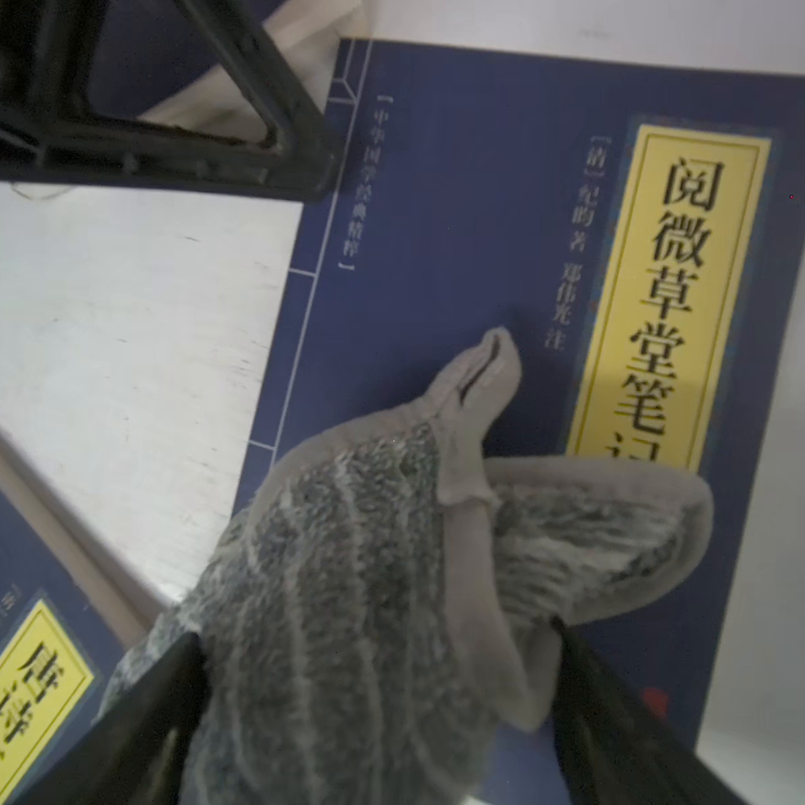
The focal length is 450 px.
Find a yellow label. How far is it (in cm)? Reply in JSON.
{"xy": [665, 311], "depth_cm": 11.9}
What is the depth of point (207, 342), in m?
0.151
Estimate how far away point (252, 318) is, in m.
0.147
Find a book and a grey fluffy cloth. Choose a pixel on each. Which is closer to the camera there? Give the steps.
Book: at (566, 199), depth ≈ 12.5 cm
Grey fluffy cloth: at (396, 568), depth ≈ 8.5 cm
Compare the depths: 8.5 < 12.5
Closer: grey fluffy cloth
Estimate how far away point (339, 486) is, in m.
0.095
